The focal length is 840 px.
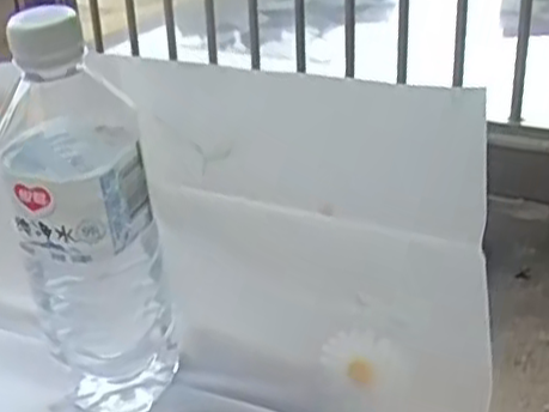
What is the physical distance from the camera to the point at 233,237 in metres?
0.42

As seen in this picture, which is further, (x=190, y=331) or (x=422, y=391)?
(x=190, y=331)

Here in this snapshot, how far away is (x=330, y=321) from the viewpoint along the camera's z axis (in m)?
0.42

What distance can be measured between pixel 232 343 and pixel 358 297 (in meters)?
0.09

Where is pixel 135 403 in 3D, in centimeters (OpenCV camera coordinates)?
(-7.7, 10.9, 46.0)

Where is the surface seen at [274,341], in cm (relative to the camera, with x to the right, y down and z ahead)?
(0.0, 7.3, 45.0)

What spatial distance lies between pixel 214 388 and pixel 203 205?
4.12 inches

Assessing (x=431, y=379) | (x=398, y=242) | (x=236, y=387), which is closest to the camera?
(x=398, y=242)

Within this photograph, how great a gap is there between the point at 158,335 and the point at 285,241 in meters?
0.11

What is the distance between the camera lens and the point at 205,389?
1.481 ft

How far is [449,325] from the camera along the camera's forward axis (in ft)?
1.27

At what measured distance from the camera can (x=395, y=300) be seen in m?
0.40

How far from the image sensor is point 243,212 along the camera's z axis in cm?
40.5

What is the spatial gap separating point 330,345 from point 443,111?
0.454 feet

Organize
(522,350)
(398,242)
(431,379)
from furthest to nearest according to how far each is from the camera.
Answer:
(522,350) > (431,379) > (398,242)

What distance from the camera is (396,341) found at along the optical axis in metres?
0.41

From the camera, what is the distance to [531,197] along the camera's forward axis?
5.755ft

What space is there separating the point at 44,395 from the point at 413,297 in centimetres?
21.1

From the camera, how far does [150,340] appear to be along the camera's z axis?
0.47 metres

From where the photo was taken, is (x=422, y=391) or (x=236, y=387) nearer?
(x=422, y=391)

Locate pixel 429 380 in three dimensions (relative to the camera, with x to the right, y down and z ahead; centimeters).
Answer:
(7.5, 8.4, 40.6)

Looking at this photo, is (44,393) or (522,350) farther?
(522,350)

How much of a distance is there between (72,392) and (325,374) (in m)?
0.14
